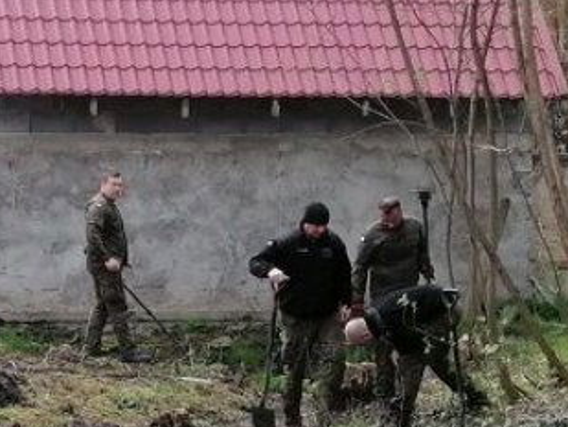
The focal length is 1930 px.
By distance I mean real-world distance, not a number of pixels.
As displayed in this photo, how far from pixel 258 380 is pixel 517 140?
4918 millimetres

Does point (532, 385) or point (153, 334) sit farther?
point (153, 334)

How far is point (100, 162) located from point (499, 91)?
436 centimetres

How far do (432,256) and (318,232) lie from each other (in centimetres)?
672

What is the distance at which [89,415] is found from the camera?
15.8 metres

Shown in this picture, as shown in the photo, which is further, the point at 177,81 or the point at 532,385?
the point at 177,81

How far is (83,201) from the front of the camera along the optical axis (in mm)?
20603

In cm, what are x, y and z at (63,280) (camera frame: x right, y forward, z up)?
(-236, 2061, -72)

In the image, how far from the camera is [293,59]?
69.4ft

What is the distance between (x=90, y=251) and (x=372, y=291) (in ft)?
15.5

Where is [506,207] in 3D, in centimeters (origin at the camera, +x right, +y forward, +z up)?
(197, 1722, 6)

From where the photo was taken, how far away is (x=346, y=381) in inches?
614

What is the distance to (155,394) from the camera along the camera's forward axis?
55.7ft

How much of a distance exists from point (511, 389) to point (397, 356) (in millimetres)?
889

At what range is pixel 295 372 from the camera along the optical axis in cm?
1541

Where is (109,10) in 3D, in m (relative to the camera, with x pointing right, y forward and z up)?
(-1.92, 21.13, 2.23)

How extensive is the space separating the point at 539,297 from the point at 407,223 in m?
7.26

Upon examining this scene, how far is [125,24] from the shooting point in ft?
69.0

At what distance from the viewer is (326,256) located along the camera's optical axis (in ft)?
50.0

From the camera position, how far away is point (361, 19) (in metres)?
21.7

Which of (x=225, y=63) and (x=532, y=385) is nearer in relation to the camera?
(x=532, y=385)
